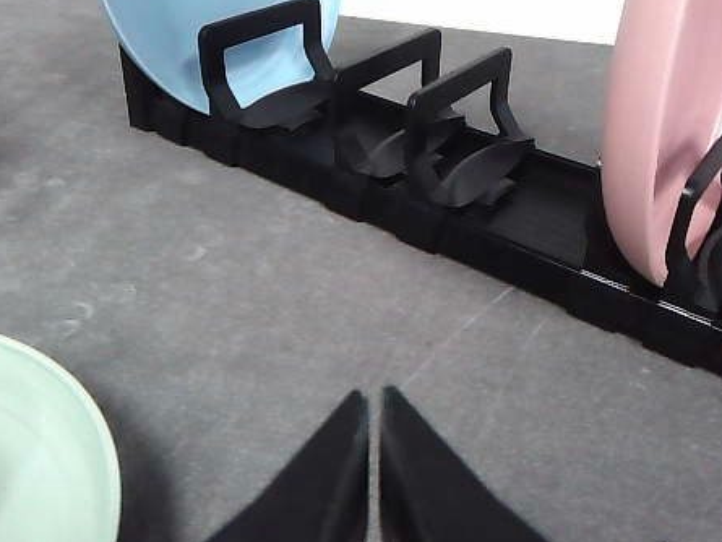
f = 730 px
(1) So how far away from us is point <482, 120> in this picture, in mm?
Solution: Roughly 523 millimeters.
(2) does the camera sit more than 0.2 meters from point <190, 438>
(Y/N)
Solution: Y
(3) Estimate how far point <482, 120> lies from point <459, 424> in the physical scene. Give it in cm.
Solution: I'd say 29.5 centimeters.
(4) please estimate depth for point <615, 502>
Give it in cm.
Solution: It's about 26.0 centimeters away.
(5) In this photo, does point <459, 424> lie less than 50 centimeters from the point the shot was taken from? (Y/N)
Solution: Y
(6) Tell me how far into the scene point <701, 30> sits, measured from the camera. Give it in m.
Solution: 0.355 meters.
